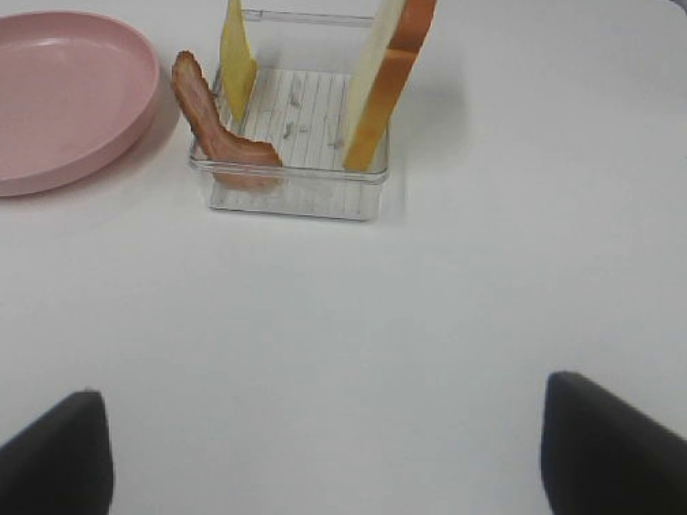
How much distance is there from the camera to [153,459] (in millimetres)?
364

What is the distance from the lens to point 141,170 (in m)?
0.51

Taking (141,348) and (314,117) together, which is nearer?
(141,348)

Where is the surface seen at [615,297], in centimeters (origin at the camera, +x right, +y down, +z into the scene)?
(17.3, 2.6, 44.6)

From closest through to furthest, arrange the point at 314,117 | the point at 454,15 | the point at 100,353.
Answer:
the point at 100,353 < the point at 314,117 < the point at 454,15

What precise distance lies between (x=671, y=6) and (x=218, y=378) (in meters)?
0.57

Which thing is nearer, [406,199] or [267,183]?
[267,183]

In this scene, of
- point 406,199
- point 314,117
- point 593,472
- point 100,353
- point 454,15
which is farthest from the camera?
point 454,15

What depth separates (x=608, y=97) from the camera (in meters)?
0.58

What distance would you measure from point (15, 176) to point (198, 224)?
12.6 cm

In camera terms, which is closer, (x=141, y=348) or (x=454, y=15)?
(x=141, y=348)

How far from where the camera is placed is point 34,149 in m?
0.51

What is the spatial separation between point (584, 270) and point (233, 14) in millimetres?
318

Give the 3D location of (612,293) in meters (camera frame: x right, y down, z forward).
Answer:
(0.173, 0.023, 0.449)

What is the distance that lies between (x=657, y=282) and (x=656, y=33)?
0.992 ft

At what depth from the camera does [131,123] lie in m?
0.49

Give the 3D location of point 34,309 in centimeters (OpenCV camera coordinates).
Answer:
(-19.4, 3.3, 42.3)

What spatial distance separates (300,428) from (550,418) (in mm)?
275

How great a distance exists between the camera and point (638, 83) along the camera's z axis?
0.59 meters

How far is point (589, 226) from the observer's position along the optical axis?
19.11 inches

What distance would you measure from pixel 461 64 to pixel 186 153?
0.26 m

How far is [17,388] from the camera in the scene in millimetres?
388

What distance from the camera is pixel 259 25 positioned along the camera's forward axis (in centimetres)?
56.4
